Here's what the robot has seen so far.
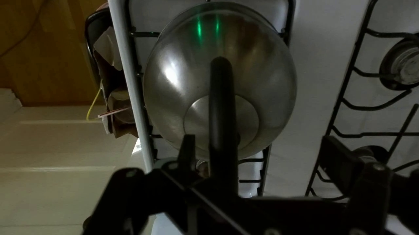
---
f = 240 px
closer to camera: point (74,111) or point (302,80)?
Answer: Point (302,80)
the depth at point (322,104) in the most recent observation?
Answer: 0.42 m
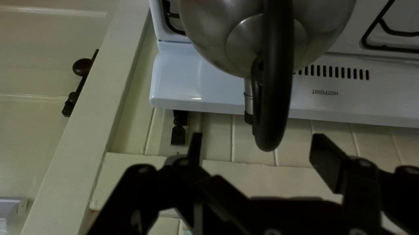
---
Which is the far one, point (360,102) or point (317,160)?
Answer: Point (360,102)
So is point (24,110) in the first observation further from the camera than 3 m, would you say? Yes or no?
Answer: No
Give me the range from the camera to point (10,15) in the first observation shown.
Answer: 1.25 m
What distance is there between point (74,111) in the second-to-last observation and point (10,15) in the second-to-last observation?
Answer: 0.57 m
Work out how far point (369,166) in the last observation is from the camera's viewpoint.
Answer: 0.12 m
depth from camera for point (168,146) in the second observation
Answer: 0.46 m
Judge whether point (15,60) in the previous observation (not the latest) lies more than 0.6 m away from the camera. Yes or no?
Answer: Yes
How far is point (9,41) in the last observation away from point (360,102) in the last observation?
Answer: 0.99 m
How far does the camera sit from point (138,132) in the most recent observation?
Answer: 0.48 m
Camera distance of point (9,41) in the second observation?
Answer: 0.77 m
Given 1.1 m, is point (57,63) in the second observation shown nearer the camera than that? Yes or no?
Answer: Yes
